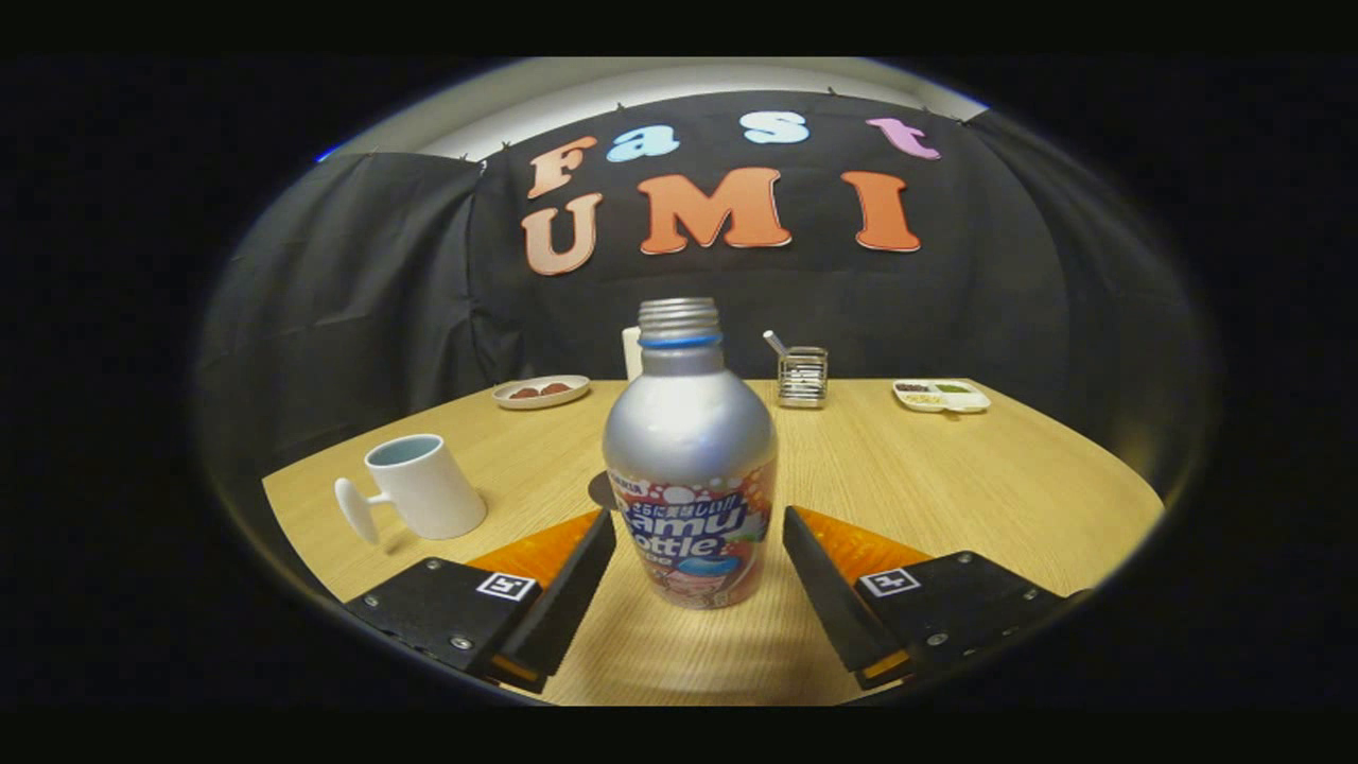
**Question:** Would turning the camera left swing it toward or away from the white cup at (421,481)?
A) toward B) away from
**Answer:** A

**Question:** If the white cup were perfectly sharp in this shot, would any blur on the bottle at (691,438) come from it being behind the focus or in front of the focus?
A) in front of the focus B) behind the focus
**Answer:** A

**Question:** Suppose a depth-based mist overlay is applied to the picture. Which of the bottle at (691,438) or the white cup would be hidden less by the mist?
A) the bottle B) the white cup
**Answer:** A

**Question:** On a slide of this picture viewed from its printed side, which way from the bottle at (691,438) is the white cup, left or right?
A) left B) right
**Answer:** A

